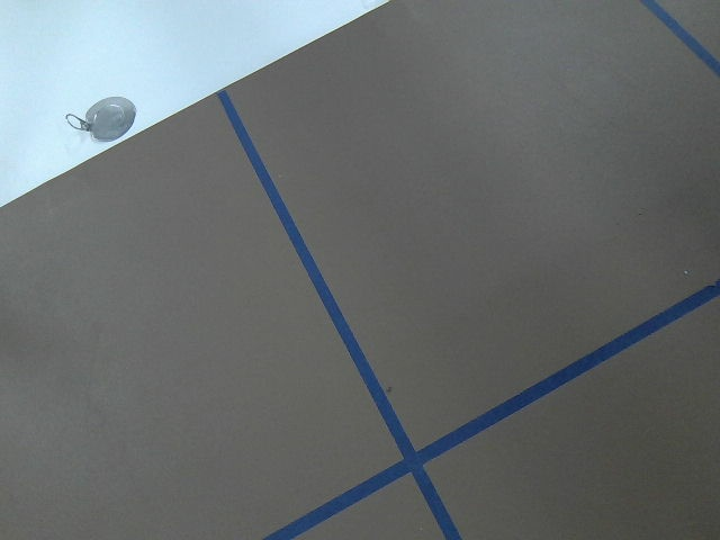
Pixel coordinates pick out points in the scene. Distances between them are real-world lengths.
Q: distance between the spot at (638, 476) and the spot at (128, 268)?
Best guess: 450mm.

Any idea how far the spot at (477, 43) is from the spot at (403, 509)?
I'd say 422mm.

Let me know the depth of the spot at (638, 476).
The spot at (638, 476) sits about 369mm away.

Looking at this photo, would you say the spot at (284, 172) is nearer to the camera than the spot at (673, 344)? (yes/no)
No.

Could you check which is nearer to the camera, the spot at (403, 509) or the spot at (477, 43)?
The spot at (403, 509) is nearer the lens.

Estimate how far from the lens the spot at (541, 367) is.
Looks like 402mm.

Work out how far the spot at (541, 367) is from the spot at (284, 172).
About 283mm, straight-line.

Less than 200mm from the camera: is that where the spot at (128, 268) is? (yes/no)
No.

